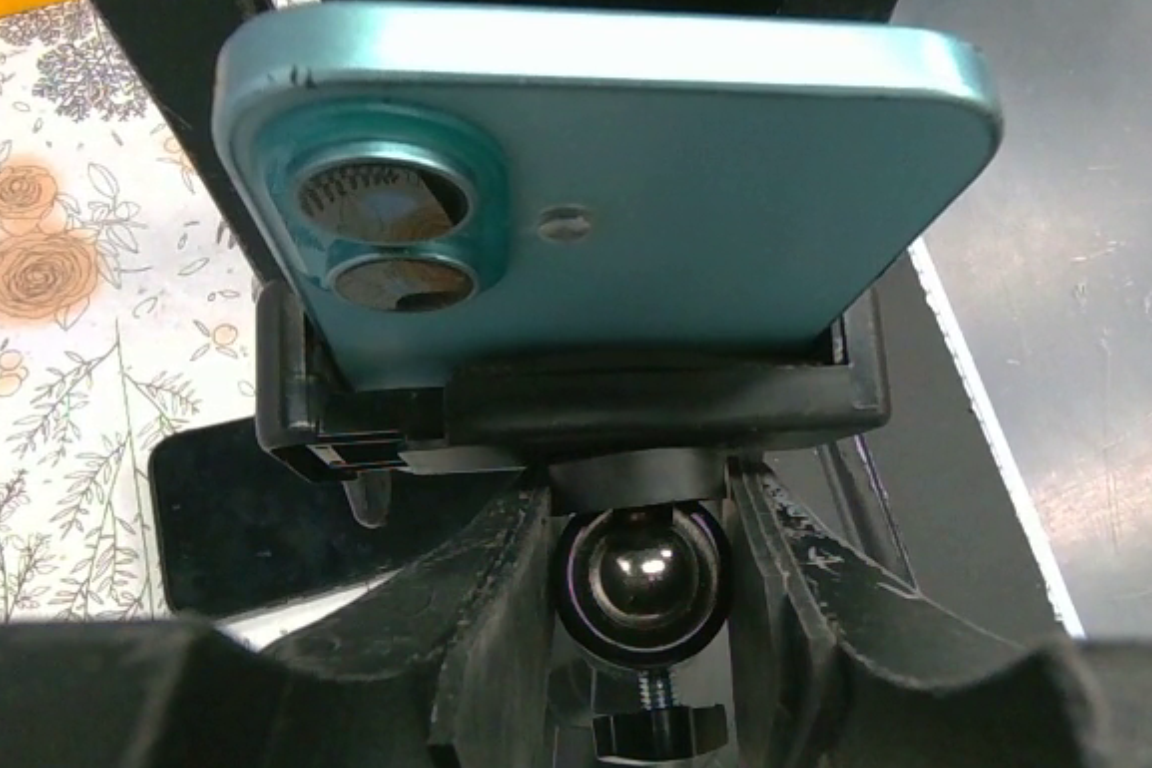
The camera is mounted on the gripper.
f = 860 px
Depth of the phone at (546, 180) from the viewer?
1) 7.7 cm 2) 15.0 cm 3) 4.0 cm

1)

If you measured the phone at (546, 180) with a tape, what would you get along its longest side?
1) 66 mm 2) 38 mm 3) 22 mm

1)

